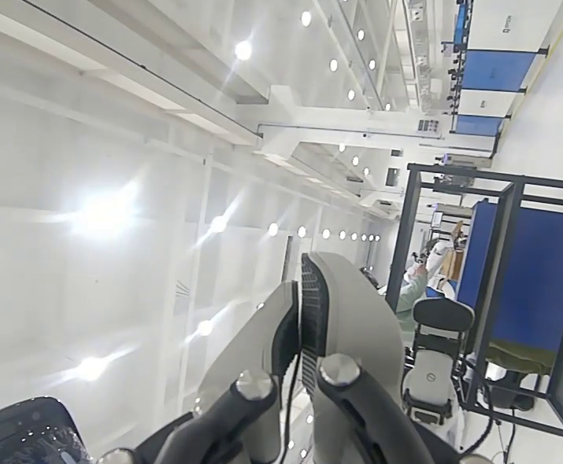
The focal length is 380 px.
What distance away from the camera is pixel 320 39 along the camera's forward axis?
5941mm

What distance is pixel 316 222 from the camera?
716.3 cm

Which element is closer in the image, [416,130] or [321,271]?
[321,271]

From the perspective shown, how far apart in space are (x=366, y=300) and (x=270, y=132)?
220.92 inches

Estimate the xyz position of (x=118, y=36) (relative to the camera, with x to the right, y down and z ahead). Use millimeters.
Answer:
(-1442, -1764, 3497)

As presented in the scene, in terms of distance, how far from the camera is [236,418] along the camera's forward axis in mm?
79

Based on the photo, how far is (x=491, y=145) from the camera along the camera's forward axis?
554.6 cm

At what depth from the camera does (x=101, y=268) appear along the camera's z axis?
12.416 feet

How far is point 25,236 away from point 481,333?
11.349 ft

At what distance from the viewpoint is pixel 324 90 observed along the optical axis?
6.317 metres

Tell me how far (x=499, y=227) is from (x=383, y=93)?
20.632ft

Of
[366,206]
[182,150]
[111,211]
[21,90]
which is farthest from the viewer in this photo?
[366,206]

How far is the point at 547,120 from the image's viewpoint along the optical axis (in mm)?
3702

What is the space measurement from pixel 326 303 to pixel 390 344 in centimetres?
2.1

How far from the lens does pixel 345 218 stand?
720.0cm

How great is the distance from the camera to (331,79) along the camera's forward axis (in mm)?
6386

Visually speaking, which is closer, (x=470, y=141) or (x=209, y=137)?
(x=209, y=137)

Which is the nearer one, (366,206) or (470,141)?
(470,141)

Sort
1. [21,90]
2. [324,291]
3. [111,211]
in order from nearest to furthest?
[324,291] < [21,90] < [111,211]

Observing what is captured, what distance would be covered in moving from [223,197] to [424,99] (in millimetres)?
3983

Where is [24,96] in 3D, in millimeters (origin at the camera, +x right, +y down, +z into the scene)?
(-1990, -1071, 2957)

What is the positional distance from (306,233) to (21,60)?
5025 mm

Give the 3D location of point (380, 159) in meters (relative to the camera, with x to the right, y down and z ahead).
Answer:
(1.761, -1.266, 6.584)
